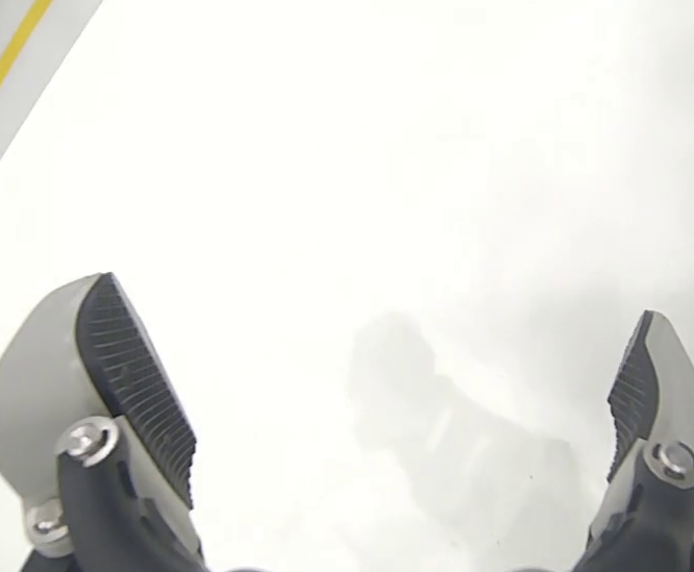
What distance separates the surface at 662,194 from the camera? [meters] 0.159 m.
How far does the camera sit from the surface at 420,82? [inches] 8.0 in.
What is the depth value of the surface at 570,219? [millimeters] 172 mm.
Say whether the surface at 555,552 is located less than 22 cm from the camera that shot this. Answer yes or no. Yes.
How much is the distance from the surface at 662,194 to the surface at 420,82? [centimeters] 10.4 cm.
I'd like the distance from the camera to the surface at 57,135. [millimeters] 311 mm.
